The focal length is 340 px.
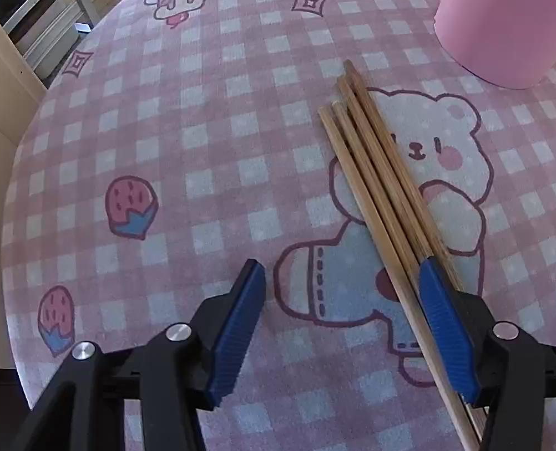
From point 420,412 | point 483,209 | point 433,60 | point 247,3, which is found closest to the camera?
point 420,412

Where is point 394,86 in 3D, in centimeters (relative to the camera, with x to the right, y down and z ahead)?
(5.6, -6.8, 15.1)

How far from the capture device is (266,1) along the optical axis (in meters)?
0.176

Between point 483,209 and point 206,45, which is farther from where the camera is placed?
point 206,45

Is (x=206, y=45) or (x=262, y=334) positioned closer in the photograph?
(x=262, y=334)

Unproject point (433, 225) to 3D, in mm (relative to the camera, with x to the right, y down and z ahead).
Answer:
(62, 1, 127)

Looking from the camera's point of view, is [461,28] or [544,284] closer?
[544,284]

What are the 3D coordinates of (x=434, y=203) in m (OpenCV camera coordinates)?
(0.064, -0.008, 0.132)

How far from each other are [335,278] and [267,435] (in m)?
0.067

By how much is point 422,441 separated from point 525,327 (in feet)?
0.209

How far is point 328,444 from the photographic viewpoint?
109mm

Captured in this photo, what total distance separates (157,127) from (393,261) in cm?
12.1

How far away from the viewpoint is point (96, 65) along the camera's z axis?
0.565ft

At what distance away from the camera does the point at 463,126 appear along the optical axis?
0.141 meters

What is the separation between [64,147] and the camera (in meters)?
0.155

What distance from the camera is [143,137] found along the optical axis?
152 millimetres

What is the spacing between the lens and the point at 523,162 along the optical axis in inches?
5.24

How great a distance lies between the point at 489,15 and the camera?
116 millimetres

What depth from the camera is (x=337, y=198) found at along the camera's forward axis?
0.136 meters

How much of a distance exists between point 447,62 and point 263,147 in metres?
0.112

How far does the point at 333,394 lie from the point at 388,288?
46 millimetres

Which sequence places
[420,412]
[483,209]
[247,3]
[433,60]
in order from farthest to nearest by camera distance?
[247,3] > [433,60] > [483,209] > [420,412]

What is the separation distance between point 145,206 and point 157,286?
0.114 feet
